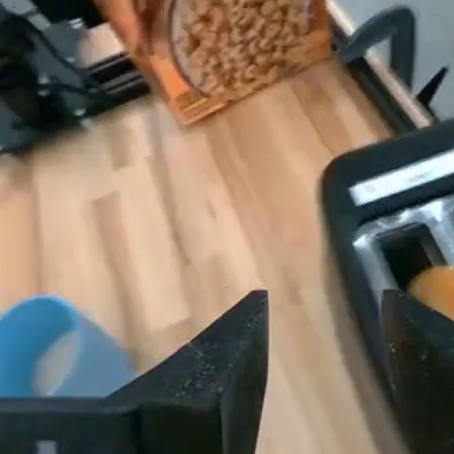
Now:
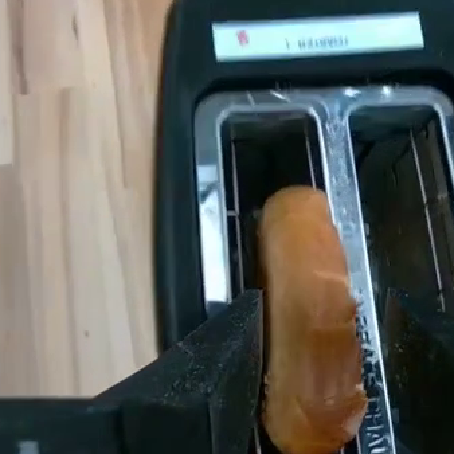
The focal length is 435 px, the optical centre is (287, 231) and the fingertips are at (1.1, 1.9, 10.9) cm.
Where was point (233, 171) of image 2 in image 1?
[386, 269]
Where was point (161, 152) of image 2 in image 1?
[344, 267]
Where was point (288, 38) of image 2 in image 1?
[396, 181]
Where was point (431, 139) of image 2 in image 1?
out of view
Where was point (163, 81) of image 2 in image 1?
[331, 228]
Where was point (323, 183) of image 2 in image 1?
[446, 262]
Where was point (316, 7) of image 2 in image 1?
[407, 157]
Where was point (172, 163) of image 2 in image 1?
[352, 271]
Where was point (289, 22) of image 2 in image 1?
[393, 171]
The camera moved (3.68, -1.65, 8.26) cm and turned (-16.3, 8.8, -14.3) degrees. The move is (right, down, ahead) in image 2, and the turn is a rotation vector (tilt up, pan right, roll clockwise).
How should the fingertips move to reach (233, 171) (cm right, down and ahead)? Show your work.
In image 1: (386, 269)
Lens distortion: small
Without the rotation = (386, 269) rotated by (16.3, -8.8, 14.3) degrees = (322, 161)
Disparity in x = 322 - 233 = 89 px
Pixels from centre = 322 - 287 = 35 px
Depth = (focal length * move right - pixels from centre * move ahead) / disparity = (435 * 3.68 - 35 * 8.26) / 89 = (1600.8 - 289.1) / 89 = 1311.7 / 89 = 14.7 cm
Right of the camera = (x - centre x) * depth / focal length = (233 - 287) * 14.7 / 435 = -1.8 cm
Down from the camera = (y - centre y) * depth / focal length = (171 - 231) * 14.7 / 435 = -2.0 cm
Offset = (right, down, depth) - fingertips = (-1.8, -2.0, 14.7) - (1.1, 1.9, 10.9) = (-2.9, -3.9, 3.8) cm
Between the fingers? no
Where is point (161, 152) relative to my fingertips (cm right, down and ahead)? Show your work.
In image 1: (344, 267)
Lens distortion: small
Without the rotation = (344, 267) rotated by (16.3, -8.8, 14.3) degrees = (282, 148)
Disparity in x = 282 - 161 = 121 px
Pixels from centre = 282 - 287 = -5 px
Depth = (focal length * move right - pixels from centre * move ahead) / disparity = (435 * 3.68 - (-5) * 8.26) / 121 = (1600.8 - (-41.3)) / 121 = 1642.1 / 121 = 13.6 cm
Right of the camera = (x - centre x) * depth / focal length = (161 - 287) * 13.6 / 435 = -3.9 cm
Down from the camera = (y - centre y) * depth / focal length = (152 - 231) * 13.6 / 435 = -2.5 cm
Offset = (right, down, depth) - fingertips = (-3.9, -2.5, 13.6) - (1.1, 1.9, 10.9) = (-5.0, -4.4, 2.7) cm
Between the fingers? no
